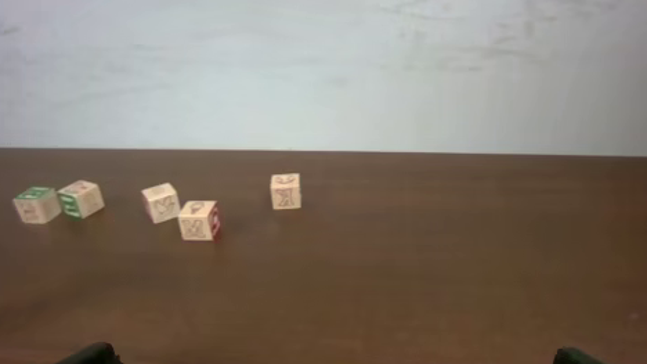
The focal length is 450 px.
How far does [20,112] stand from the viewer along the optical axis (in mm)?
684

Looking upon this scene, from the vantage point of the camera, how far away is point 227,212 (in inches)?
19.62

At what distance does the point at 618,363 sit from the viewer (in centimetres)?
29.0

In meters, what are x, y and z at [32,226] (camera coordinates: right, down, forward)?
(-0.318, 0.049, 0.491)

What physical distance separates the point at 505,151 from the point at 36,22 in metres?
0.654

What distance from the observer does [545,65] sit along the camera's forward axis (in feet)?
1.787

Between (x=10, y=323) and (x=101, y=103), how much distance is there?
1.259 ft

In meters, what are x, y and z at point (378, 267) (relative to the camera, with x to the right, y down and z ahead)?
(0.049, 0.077, 0.396)

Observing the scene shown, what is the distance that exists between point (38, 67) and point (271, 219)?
0.436m

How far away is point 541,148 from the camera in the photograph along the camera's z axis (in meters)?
0.593

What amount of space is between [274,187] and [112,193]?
0.713 feet

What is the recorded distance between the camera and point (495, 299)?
35.1 centimetres

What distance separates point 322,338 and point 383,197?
221 mm

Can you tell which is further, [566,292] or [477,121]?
[477,121]

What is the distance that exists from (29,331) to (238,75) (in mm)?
386

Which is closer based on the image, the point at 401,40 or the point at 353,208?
the point at 353,208

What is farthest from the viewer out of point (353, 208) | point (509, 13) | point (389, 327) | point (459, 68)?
point (459, 68)

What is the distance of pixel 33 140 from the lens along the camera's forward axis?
703mm

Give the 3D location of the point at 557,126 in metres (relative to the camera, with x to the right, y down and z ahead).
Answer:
(0.304, -0.071, 0.576)

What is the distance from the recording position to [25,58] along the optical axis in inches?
25.31

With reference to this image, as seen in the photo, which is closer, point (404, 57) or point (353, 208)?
point (353, 208)

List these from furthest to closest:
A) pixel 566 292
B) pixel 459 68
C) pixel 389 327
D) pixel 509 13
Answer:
pixel 459 68, pixel 509 13, pixel 566 292, pixel 389 327

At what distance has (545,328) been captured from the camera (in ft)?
1.055
